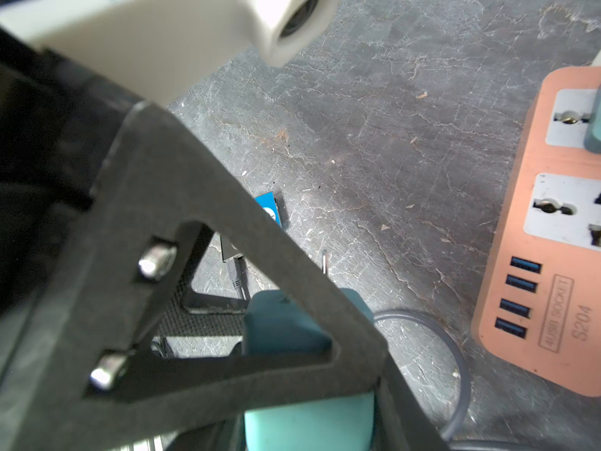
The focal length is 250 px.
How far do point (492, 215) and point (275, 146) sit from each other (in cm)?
20.4

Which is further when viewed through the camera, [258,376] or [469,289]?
[469,289]

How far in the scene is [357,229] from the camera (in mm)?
208

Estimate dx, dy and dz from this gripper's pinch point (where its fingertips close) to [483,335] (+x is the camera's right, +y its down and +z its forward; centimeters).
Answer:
(9.3, 0.5, 3.4)

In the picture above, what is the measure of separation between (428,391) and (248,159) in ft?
0.830

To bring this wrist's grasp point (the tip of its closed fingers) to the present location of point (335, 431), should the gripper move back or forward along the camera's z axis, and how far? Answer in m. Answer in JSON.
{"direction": "back", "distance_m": 0.021}

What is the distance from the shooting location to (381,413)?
0.073 meters

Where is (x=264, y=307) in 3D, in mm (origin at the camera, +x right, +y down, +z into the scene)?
(-11, 24, 80)

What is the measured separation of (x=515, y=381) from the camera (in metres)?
0.143

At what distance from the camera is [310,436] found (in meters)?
0.075

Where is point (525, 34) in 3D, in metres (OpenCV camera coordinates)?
(0.171, -0.135, 0.186)

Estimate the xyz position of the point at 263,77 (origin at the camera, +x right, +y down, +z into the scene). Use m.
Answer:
(-0.048, -0.176, 0.316)

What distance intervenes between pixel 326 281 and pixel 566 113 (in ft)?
0.580

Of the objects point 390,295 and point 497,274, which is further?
point 390,295

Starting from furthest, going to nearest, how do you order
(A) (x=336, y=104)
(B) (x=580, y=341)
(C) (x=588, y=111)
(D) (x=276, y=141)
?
(D) (x=276, y=141)
(A) (x=336, y=104)
(C) (x=588, y=111)
(B) (x=580, y=341)

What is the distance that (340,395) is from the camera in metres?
0.068

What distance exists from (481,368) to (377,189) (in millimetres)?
129

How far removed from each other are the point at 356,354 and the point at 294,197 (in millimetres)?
187

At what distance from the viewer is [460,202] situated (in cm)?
17.8

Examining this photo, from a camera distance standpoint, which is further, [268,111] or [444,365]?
[268,111]

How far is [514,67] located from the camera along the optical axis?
184 mm

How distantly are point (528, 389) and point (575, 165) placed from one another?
115 millimetres

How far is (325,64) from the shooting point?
0.892 ft

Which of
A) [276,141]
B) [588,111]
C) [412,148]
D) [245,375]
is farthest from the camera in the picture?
[276,141]

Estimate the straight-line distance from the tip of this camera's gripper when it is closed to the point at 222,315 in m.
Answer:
0.035

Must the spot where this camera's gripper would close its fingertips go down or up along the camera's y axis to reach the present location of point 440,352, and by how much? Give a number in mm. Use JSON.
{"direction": "down", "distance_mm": 27}

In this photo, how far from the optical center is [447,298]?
167mm
